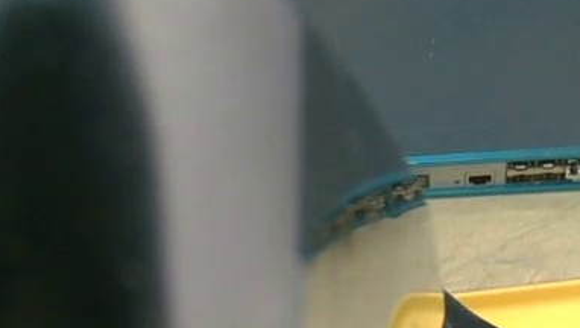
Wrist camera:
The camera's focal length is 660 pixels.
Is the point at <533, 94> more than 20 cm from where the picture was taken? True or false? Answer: True.
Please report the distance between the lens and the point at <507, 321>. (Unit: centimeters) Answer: About 34 cm.
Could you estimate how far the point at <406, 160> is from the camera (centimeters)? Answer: It's 36 cm away.
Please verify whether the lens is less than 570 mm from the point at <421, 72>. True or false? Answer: True.
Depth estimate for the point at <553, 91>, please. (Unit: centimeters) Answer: Approximately 36 cm.
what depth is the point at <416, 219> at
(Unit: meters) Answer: Maybe 0.38 m.
